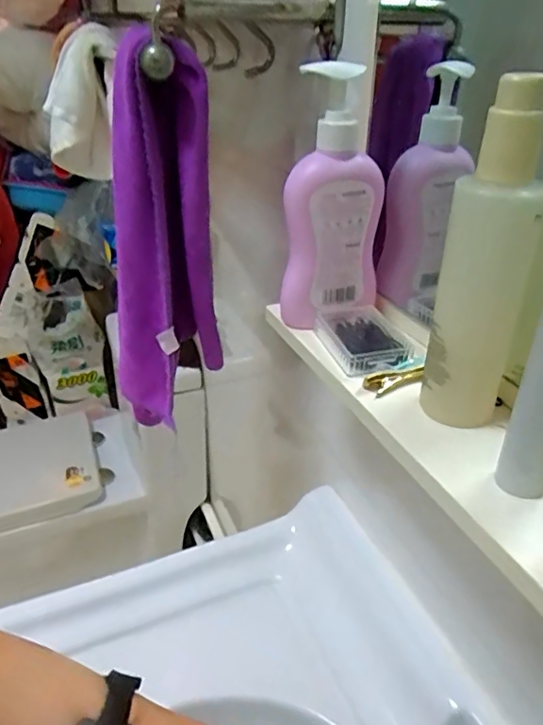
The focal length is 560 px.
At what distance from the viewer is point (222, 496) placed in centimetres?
147.6

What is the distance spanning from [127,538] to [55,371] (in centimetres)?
82.2

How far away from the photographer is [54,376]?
2000 mm

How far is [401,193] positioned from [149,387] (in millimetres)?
340

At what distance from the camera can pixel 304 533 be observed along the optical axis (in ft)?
2.19

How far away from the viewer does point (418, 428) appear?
14.08 inches

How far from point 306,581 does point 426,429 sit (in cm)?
34.0

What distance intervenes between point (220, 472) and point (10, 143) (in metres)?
1.41

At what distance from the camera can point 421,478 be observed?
0.33m

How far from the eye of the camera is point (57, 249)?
205.5 centimetres

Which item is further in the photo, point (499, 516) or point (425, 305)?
point (425, 305)

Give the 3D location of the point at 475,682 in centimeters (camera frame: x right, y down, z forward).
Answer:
(17.7, 27.7, 48.2)

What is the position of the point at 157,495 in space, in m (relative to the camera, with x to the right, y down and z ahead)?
(-0.303, 0.353, 1.482)

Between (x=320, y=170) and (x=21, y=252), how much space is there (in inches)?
74.35

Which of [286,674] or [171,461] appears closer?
[286,674]

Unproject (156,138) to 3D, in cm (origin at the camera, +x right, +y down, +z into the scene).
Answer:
(-10.2, -20.0, 49.6)

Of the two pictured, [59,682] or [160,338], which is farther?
[160,338]

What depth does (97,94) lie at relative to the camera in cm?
80.1

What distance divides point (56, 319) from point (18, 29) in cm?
90.7

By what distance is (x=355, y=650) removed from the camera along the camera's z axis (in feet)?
1.80

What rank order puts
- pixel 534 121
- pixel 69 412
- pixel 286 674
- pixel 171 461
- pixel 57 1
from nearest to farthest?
pixel 534 121 < pixel 286 674 < pixel 171 461 < pixel 57 1 < pixel 69 412

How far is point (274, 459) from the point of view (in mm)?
1408

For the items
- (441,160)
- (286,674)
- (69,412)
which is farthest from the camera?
(69,412)
